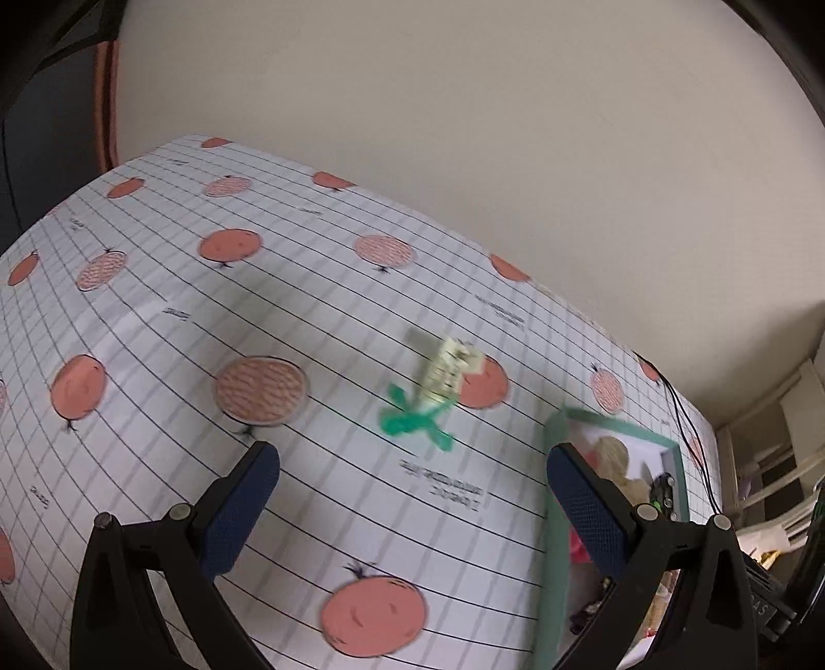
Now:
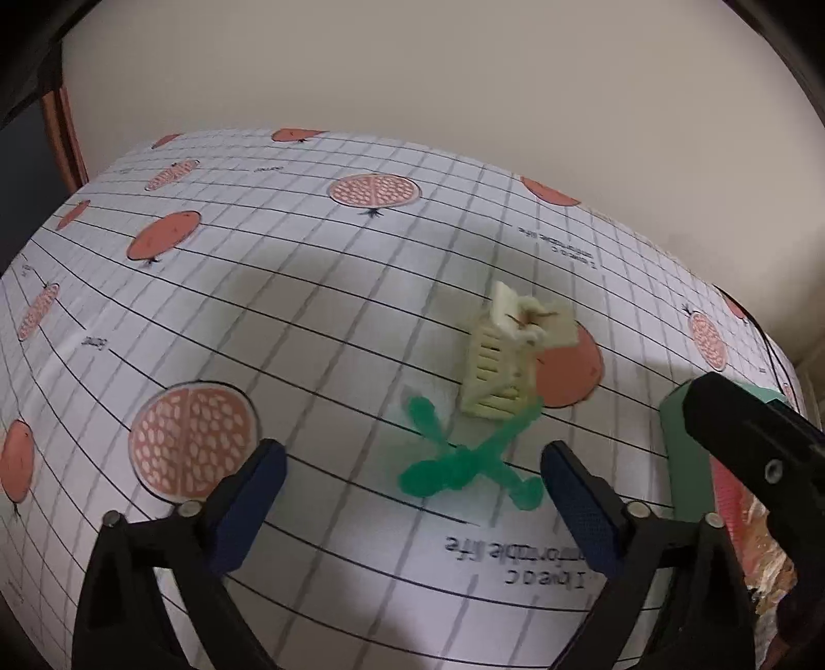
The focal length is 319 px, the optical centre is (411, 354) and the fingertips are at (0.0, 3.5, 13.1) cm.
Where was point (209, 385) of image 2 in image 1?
[277, 360]
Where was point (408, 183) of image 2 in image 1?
[408, 249]
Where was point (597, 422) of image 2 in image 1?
[497, 421]
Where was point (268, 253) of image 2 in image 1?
[314, 285]
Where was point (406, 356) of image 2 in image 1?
[392, 365]
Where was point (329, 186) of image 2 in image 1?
[355, 240]
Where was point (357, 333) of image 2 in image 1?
[367, 347]
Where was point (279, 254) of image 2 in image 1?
[321, 287]
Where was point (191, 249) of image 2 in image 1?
[257, 266]
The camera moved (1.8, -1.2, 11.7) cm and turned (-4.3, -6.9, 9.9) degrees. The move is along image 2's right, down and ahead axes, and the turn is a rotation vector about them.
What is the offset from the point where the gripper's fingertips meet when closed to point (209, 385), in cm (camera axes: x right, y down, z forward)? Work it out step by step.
Match in image 1: (277, 360)
Lens distortion: too large to triangulate
Depth ≈ 12.3 cm
Right of the camera ≈ -9.1 cm
Down from the camera ≈ 1.4 cm
From the fingertips = (right, down, depth) − fingertips = (-9.1, 1.4, 12.3) − (0.0, 3.5, 13.1) = (-9.1, -2.1, -0.8) cm
Is that point where the fingertips would close? no
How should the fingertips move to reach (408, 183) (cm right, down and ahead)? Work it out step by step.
Match in image 1: (408, 249)
Lens distortion: too large to triangulate
Depth ≈ 23.2 cm
Right of the camera ≈ -0.2 cm
Down from the camera ≈ -13.9 cm
From the fingertips = (right, down, depth) − fingertips = (-0.2, -13.9, 23.2) − (0.0, 3.5, 13.1) = (-0.2, -17.4, 10.1) cm
Is that point where the fingertips would close? no
